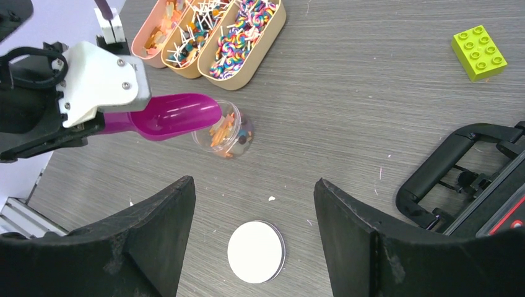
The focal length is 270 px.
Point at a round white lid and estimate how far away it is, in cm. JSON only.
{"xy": [255, 247], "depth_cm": 37.1}
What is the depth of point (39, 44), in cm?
64.8
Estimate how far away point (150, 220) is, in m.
0.09
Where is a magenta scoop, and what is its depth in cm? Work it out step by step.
Location: (179, 114)
Opposite edges: (107, 134), (215, 101)
Span in the image = sqrt((215 - 107)^2 + (134 - 101)^2) = 113 px
Real span: about 14.6 cm
Depth = focal length * real span / span in the image = 270 * 14.6 / 113 = 34.9 cm
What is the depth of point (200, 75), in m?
0.52
